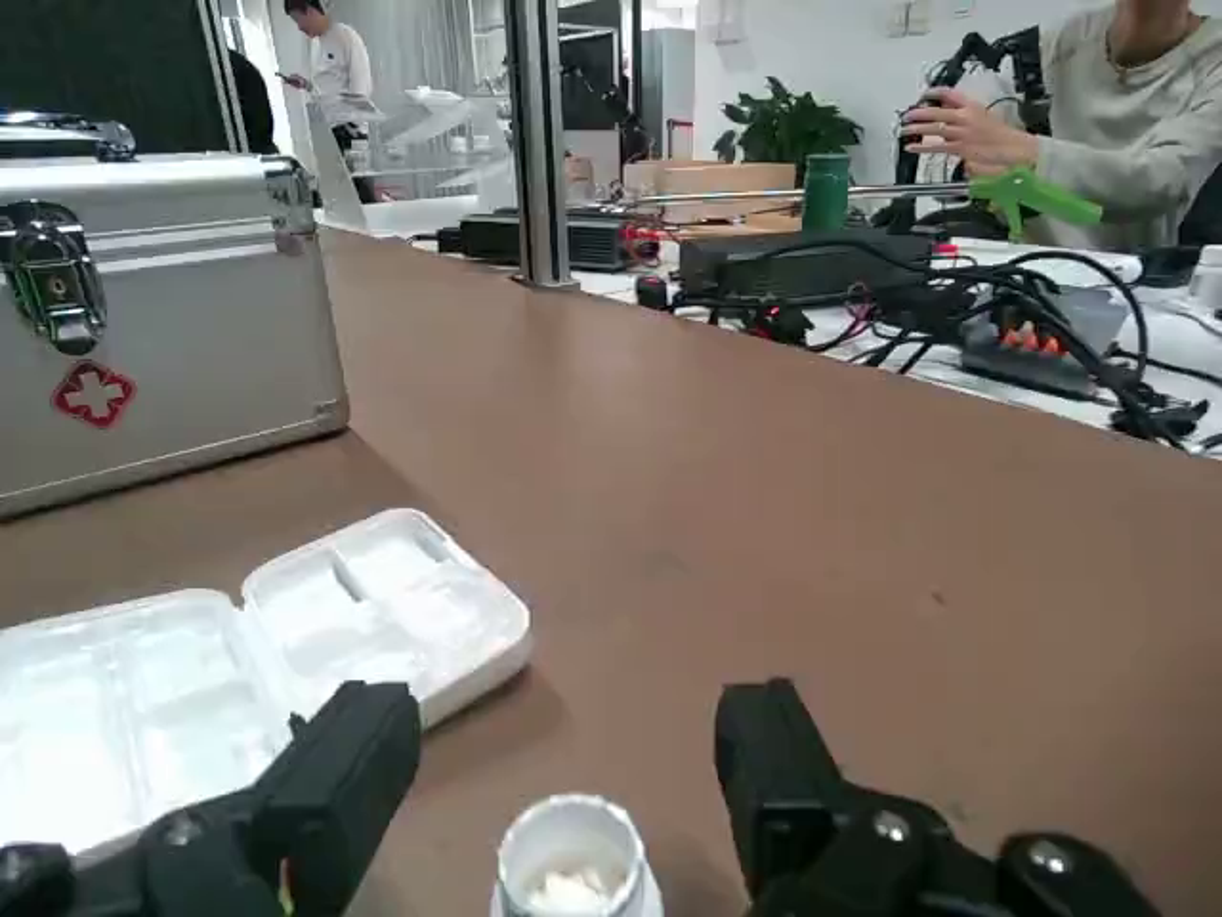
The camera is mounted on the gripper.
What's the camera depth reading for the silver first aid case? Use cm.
37 cm
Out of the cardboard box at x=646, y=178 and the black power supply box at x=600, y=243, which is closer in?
the black power supply box
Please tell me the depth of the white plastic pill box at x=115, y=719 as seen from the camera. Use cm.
22 cm
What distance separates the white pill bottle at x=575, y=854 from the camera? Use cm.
14 cm
